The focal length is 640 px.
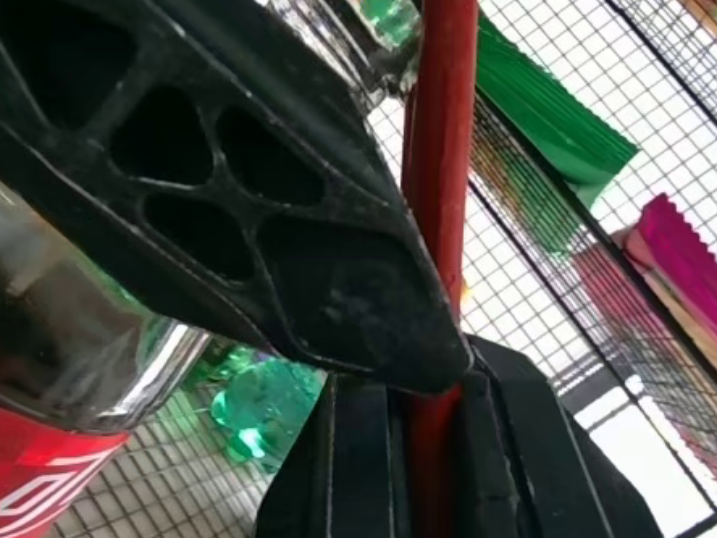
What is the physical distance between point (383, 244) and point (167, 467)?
0.267m

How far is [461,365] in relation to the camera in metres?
0.070

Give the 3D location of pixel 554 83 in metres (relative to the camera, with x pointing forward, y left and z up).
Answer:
(0.226, -0.068, 0.065)

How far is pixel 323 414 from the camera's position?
71 millimetres

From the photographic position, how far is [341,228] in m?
0.061

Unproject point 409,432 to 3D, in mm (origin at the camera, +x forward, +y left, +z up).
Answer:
(72, -6, -19)

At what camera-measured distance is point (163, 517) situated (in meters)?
0.266

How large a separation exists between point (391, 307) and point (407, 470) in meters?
0.020

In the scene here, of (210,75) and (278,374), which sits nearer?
(210,75)

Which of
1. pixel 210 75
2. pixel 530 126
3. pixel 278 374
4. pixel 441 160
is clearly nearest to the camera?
pixel 210 75

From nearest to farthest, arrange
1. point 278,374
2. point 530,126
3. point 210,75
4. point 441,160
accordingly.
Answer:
point 210,75
point 441,160
point 530,126
point 278,374

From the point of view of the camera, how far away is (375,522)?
0.195 ft

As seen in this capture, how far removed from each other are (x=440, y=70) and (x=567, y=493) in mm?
50

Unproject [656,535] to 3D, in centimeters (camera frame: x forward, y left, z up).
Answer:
(6.1, -2.9, -2.6)

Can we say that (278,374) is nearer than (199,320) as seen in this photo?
No

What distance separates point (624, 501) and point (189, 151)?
0.179 feet

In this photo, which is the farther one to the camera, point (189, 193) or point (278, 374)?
point (278, 374)

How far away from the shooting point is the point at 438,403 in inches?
2.87

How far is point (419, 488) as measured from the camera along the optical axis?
0.071 meters

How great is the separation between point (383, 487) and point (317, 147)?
0.109ft

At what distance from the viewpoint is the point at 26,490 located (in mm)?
103

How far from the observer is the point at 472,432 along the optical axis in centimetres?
6.9
